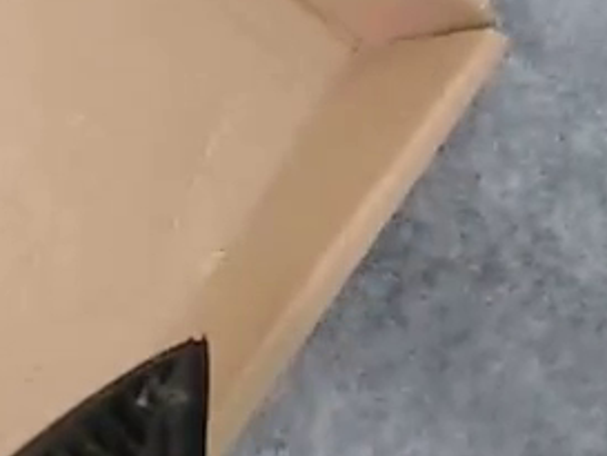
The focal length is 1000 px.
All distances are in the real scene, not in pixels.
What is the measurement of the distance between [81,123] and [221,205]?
0.03 m

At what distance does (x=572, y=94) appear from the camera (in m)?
0.21

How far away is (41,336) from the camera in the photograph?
186 mm

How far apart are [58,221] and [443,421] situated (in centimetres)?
8.5

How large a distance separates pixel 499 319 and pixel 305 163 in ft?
0.17

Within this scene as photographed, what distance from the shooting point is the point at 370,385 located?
198mm

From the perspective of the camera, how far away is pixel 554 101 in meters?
0.20

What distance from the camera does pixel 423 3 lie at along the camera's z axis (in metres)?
0.17

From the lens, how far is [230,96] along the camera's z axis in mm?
192

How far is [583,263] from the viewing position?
20.8cm

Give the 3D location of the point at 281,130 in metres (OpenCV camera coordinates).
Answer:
(-0.004, -0.019, 0.194)

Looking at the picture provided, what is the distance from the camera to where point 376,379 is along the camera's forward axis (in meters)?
0.20

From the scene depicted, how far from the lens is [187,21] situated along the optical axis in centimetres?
19.0

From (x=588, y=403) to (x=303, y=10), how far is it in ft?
0.33

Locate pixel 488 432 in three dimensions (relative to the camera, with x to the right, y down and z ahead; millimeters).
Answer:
(38, 42, 204)

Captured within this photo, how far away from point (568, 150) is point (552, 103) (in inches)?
0.40

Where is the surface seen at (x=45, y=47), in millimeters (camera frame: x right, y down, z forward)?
(-47, -33, 184)
